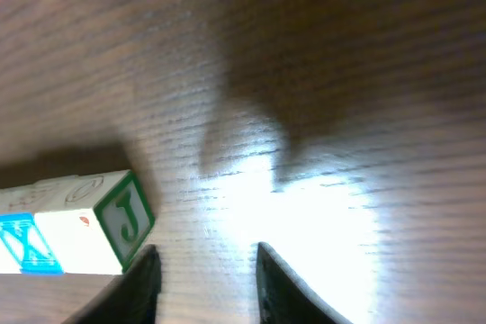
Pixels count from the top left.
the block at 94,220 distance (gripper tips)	4 cm.
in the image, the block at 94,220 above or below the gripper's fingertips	Above.
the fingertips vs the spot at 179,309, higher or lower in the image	Higher.
